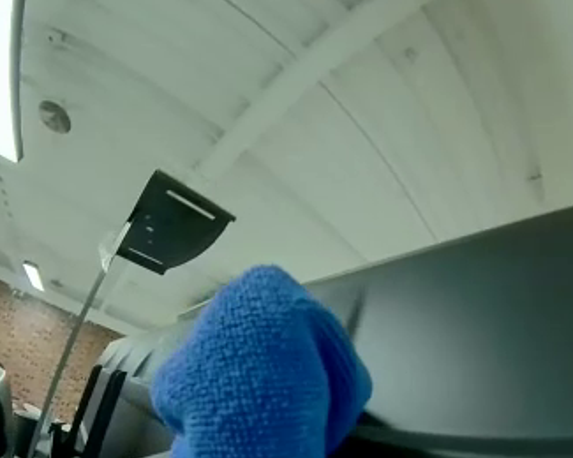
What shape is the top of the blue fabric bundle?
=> Rounded, like a dome
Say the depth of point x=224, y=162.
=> Approx. 1.49 m.
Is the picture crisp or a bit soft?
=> A bit soft and blurry
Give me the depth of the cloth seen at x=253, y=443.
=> Approx. 0.04 m.
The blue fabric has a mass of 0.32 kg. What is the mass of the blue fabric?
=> The blue fabric has a mass of 0.32 kg.
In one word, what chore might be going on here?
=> Wiping
